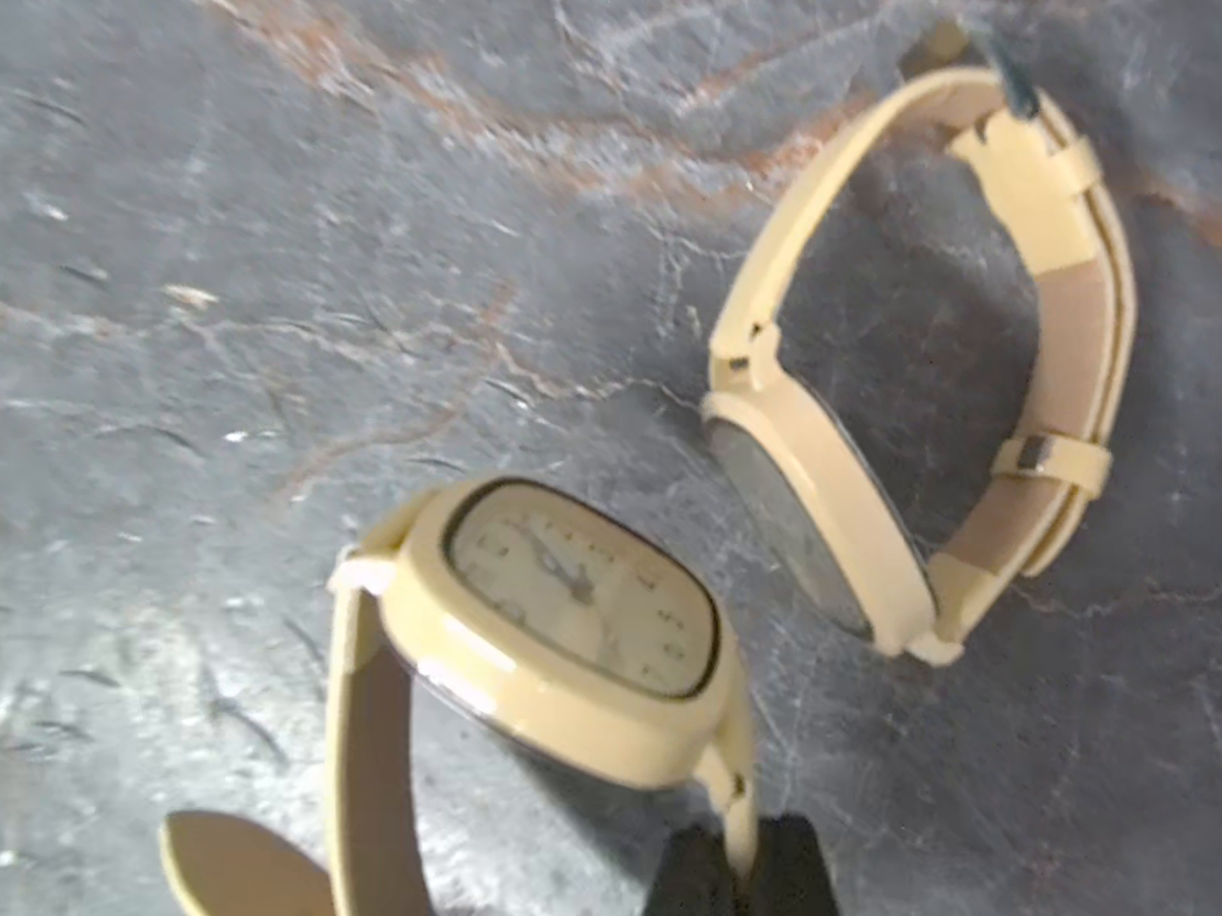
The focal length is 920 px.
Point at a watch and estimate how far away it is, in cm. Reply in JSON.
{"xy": [792, 461], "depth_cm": 9.4}
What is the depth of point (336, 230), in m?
0.13
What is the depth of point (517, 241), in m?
0.13
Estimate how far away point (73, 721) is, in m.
0.13
